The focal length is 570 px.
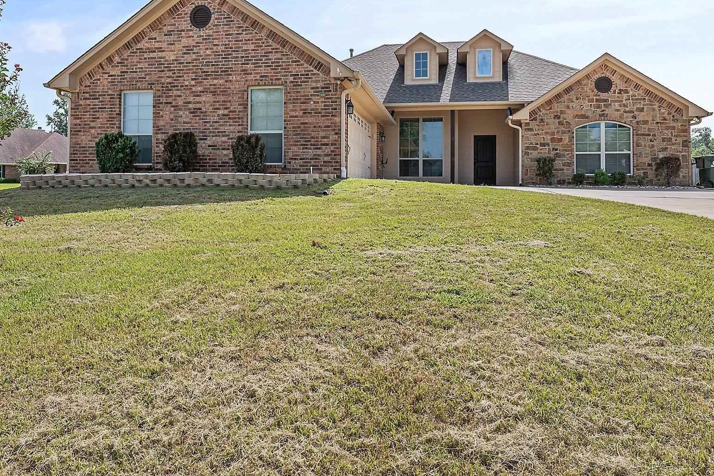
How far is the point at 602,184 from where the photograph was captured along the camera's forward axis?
1856cm

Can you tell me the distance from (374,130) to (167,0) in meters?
8.05

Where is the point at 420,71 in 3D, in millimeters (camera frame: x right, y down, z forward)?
(2378, -6256, 20725)

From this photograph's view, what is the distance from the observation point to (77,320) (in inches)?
174

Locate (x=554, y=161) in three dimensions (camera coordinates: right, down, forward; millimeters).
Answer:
(6548, -2600, 18810)

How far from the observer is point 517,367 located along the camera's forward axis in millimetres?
3700

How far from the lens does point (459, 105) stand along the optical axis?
62.5 ft

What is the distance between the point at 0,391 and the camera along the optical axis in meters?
3.46

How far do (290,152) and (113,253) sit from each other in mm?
7474

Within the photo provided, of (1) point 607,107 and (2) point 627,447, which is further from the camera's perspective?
(1) point 607,107

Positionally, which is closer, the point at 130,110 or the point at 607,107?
the point at 130,110

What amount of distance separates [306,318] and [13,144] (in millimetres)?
43552

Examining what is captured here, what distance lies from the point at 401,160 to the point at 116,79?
10.2 metres

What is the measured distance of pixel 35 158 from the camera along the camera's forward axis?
3623cm

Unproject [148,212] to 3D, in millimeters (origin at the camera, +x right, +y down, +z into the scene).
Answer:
(-3274, -413, 8861)

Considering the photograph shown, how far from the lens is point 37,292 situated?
5.11 metres

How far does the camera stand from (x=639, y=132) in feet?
61.2

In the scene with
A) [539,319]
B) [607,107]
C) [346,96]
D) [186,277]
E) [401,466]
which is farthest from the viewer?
[607,107]

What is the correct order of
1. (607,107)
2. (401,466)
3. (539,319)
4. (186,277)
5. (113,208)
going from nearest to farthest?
(401,466) → (539,319) → (186,277) → (113,208) → (607,107)

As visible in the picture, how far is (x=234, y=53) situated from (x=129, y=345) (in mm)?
10865

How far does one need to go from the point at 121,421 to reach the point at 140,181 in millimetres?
10163

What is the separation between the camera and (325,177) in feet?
41.9

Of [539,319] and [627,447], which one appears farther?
[539,319]
